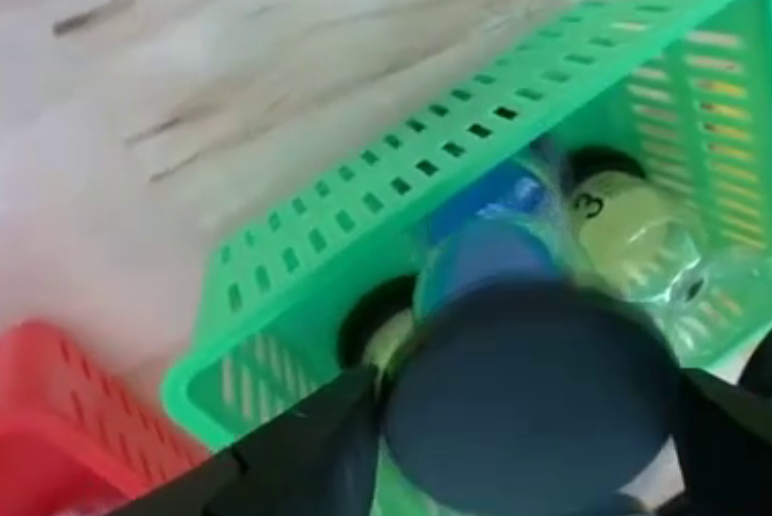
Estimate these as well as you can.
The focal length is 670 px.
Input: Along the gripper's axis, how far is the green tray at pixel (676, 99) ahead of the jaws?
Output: 3.7 in.
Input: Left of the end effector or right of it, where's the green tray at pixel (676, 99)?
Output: Right.
